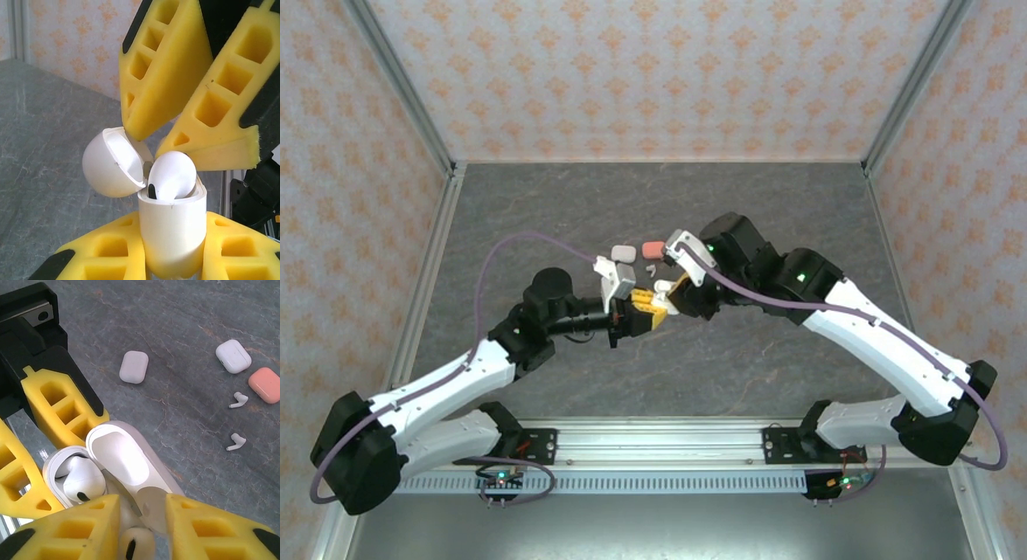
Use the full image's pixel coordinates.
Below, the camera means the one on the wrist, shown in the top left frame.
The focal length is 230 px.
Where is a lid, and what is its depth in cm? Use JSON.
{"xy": [112, 166], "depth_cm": 6.1}
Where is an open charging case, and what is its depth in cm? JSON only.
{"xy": [173, 227], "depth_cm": 6.2}
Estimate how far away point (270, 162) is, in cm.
37.7
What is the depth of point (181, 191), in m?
0.069
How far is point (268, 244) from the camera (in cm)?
6.5
